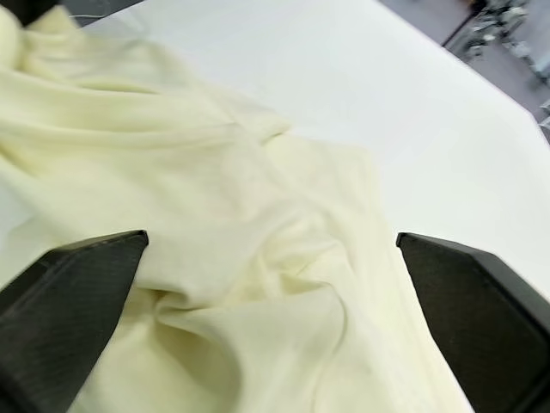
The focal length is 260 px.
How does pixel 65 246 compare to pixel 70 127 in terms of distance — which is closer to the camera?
pixel 65 246

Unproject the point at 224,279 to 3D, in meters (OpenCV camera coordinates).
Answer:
(-0.019, 0.022, 0.100)

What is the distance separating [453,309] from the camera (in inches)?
2.82

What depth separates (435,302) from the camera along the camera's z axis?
80mm

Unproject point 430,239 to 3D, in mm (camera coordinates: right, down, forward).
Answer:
(50, 6, 84)

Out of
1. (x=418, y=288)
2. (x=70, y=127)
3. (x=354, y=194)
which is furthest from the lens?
(x=354, y=194)

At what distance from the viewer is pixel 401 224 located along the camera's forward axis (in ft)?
0.751

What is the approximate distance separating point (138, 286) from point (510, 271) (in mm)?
108

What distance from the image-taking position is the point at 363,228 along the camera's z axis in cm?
20.3

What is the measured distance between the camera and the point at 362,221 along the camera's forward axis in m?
0.207

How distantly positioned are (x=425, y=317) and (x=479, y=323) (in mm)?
23

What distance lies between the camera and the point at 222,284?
0.099m

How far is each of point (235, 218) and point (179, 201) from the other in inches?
1.05

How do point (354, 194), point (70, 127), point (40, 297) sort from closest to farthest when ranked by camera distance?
point (40, 297) → point (70, 127) → point (354, 194)

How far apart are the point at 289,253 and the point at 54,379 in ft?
0.301

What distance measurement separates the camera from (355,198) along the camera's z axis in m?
0.218

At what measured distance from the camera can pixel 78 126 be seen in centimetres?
12.9

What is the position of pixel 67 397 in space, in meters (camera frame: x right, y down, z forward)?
(-0.050, 0.042, 0.062)

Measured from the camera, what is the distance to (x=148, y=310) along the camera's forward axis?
9.1 centimetres

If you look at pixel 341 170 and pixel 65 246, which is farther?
pixel 341 170

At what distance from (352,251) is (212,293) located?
120 mm

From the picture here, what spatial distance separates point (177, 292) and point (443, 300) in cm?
8.4

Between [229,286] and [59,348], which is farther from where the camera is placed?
[229,286]
